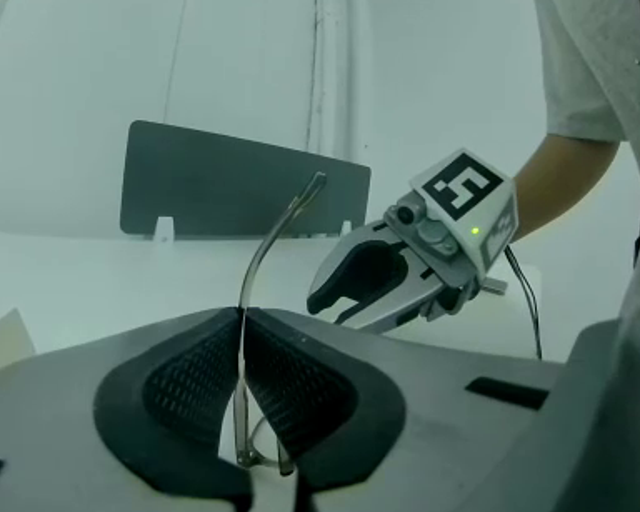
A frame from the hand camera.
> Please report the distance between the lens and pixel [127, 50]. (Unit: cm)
35.0 centimeters
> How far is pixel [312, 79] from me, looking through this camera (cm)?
80.6 centimeters
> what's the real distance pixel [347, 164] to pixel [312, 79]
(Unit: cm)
36.2 centimeters
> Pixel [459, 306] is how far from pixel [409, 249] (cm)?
6.9 centimeters
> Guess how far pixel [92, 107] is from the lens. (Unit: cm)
34.6 centimeters
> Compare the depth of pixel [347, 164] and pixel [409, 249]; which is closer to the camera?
pixel [409, 249]
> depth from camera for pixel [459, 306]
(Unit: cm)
23.7 centimeters
